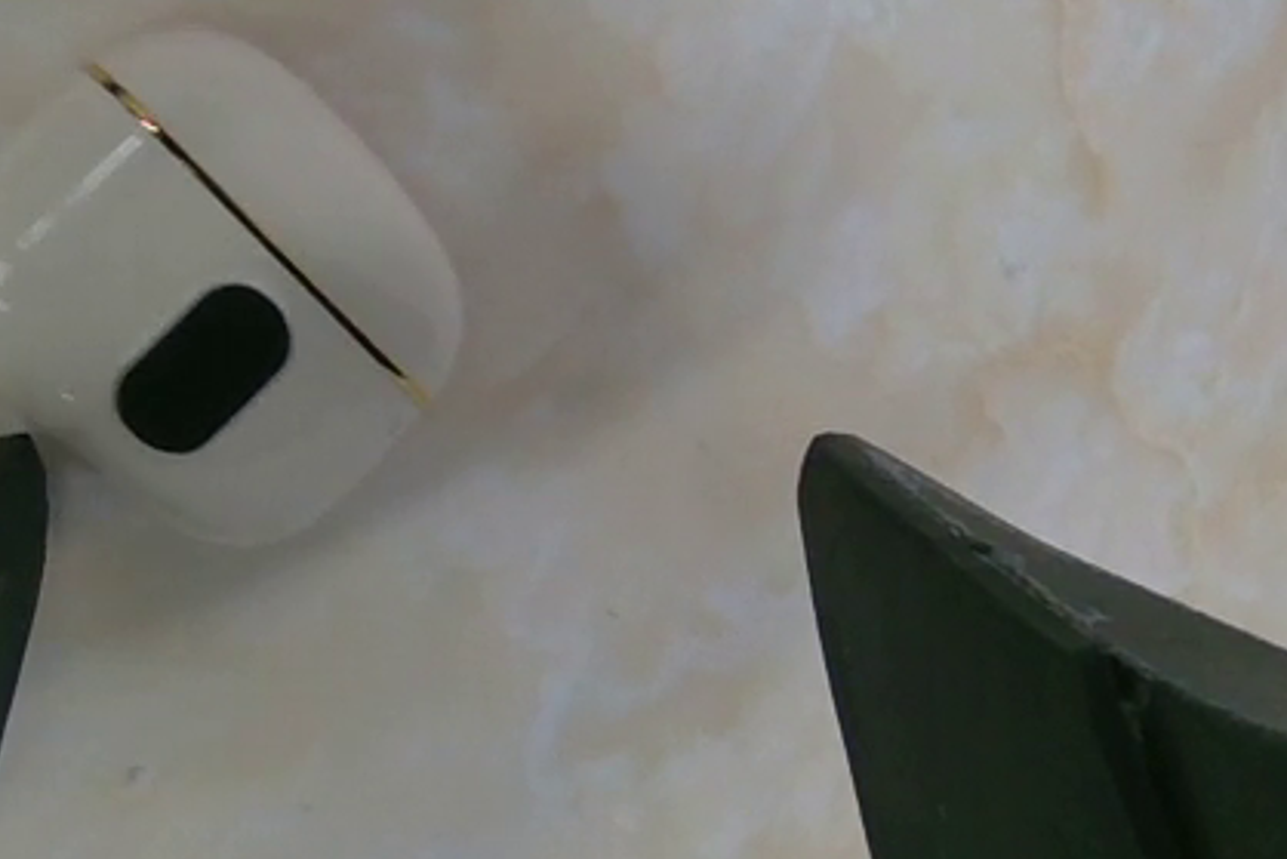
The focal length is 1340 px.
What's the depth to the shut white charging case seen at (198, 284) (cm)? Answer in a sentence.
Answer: From where the picture was taken, the shut white charging case seen at (198, 284) is about 13.5 centimetres away.
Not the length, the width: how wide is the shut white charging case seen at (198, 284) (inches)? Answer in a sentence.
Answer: Measured across, the shut white charging case seen at (198, 284) comes to 2.1 inches.
